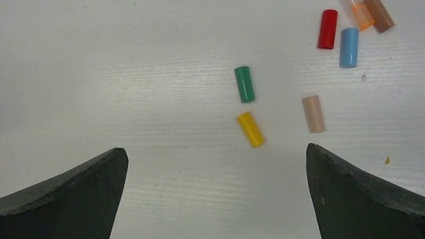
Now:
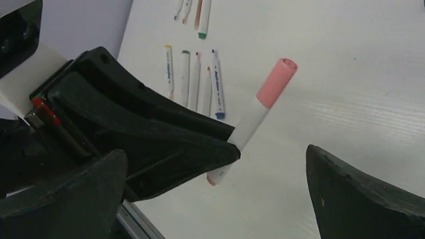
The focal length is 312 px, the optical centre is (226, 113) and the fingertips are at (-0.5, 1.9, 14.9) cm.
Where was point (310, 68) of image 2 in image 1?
[89, 24]
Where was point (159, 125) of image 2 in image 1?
out of view
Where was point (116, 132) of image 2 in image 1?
out of view
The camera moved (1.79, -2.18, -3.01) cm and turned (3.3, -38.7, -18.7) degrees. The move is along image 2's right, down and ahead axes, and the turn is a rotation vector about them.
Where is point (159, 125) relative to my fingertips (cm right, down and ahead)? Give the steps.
Same point in image 1: out of view, so can't triangulate
Estimated depth ~ 20.8 cm
Right of the camera = (x - centre x) * depth / focal length = (159 - 226) * 20.8 / 312 = -4.5 cm
Down from the camera = (y - centre y) * depth / focal length = (125 - 113) * 20.8 / 312 = 0.8 cm
Offset = (right, down, depth) - fingertips = (-4.5, 0.8, 20.8) - (-0.5, 1.9, 14.9) = (-4.0, -1.1, 5.9) cm
Between the fingers? no
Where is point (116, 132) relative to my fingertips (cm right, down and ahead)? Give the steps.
Same point in image 1: out of view, so can't triangulate
Estimated depth ~ 19.5 cm
Right of the camera = (x - centre x) * depth / focal length = (116 - 226) * 19.5 / 312 = -6.9 cm
Down from the camera = (y - centre y) * depth / focal length = (132 - 113) * 19.5 / 312 = 1.2 cm
Offset = (right, down, depth) - fingertips = (-6.9, 1.2, 19.5) - (-0.5, 1.9, 14.9) = (-6.4, -0.7, 4.6) cm
Between the fingers? no
